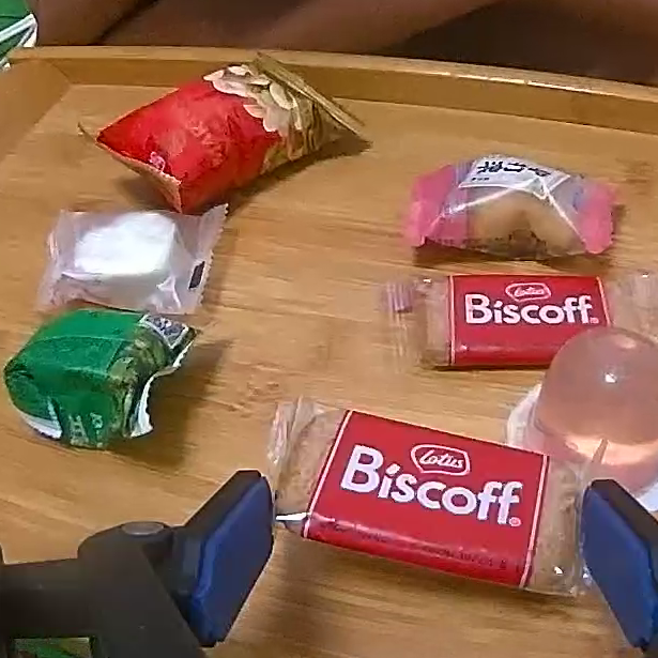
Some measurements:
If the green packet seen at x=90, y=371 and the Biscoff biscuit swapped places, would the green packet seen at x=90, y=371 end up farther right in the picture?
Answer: yes
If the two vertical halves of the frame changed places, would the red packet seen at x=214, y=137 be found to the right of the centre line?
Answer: yes
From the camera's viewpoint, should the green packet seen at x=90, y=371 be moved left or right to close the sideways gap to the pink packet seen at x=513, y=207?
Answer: right
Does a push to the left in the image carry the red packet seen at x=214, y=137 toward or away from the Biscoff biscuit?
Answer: away from
